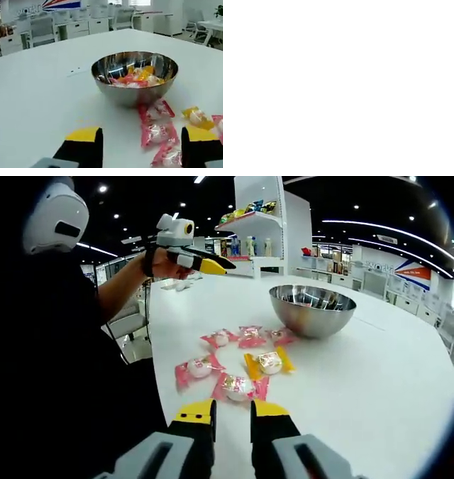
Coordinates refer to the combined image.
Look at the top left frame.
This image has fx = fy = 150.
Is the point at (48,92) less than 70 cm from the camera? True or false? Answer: true
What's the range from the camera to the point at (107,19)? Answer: 248.2 cm
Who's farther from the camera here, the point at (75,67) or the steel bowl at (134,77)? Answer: the point at (75,67)
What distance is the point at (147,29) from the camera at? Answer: 300.9 cm
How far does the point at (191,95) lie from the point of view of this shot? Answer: 34.7 cm
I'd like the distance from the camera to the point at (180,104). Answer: 32.5 cm
